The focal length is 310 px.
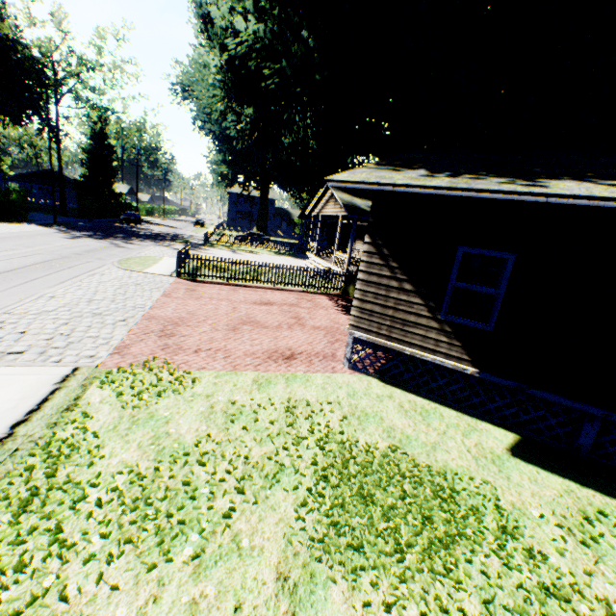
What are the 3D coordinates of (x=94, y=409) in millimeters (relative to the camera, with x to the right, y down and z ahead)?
(-3615, 1722, 5223)

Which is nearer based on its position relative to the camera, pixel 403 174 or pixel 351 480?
pixel 351 480

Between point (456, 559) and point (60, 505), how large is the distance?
15.3 feet

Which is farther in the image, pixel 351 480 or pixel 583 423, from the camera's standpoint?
pixel 583 423

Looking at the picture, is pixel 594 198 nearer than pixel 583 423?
Yes

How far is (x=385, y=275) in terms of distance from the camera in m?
7.33

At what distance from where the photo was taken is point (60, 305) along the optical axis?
9.42m

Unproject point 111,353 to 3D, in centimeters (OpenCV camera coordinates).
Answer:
(-457, 106, 715)

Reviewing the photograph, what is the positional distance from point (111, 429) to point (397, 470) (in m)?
4.55

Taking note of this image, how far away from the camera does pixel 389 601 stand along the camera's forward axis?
312 centimetres

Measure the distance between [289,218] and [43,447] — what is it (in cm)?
6952

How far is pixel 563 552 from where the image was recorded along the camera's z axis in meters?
3.87

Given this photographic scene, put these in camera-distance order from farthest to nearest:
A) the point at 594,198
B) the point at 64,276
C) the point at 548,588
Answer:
the point at 64,276
the point at 594,198
the point at 548,588

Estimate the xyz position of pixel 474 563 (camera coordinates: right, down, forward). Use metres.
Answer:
(1.95, 3.00, 3.62)

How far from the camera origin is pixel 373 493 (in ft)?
14.3

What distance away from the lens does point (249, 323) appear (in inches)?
415

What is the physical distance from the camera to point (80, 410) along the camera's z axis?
203 inches

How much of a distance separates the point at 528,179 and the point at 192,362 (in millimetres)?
7774

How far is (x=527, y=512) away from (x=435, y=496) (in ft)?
4.45

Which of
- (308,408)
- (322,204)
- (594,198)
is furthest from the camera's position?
(322,204)

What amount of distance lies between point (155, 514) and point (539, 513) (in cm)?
517

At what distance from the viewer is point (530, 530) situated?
417 cm

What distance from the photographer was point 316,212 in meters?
26.4
